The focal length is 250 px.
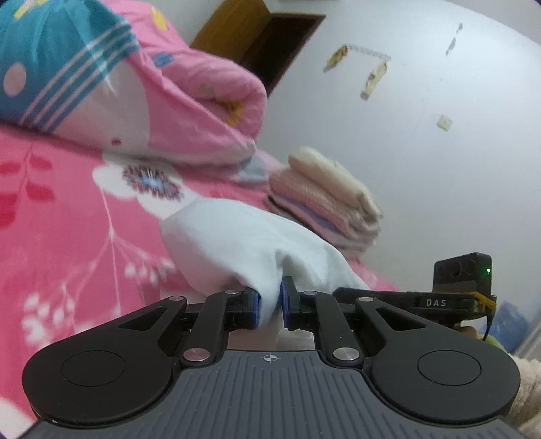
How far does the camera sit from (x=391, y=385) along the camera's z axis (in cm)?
4.7

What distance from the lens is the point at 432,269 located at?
47.72 inches

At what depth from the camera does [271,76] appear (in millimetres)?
2103

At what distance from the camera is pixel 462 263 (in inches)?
8.66

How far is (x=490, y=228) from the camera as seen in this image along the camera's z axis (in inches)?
40.18

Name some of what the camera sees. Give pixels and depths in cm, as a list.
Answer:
- white garment (247, 243): 13.6 cm
- pink flowered bed sheet (68, 216): 22.8 cm

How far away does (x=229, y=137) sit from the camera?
575 mm

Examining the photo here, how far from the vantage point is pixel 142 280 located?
0.226 metres

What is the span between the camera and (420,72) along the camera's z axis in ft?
4.191

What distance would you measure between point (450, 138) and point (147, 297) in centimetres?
163.8

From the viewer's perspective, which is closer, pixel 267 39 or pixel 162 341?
pixel 162 341

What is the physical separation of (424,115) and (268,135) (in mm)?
1204

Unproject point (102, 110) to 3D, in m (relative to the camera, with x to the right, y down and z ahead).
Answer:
(-0.292, -0.195, 0.338)

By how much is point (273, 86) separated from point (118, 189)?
2.040 metres

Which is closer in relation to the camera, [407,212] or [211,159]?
[211,159]

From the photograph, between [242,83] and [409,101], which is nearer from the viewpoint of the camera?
[242,83]

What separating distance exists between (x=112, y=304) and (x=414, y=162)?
1.570 meters

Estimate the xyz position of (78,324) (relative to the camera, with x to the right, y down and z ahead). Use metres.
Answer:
(-0.146, 0.077, 0.139)
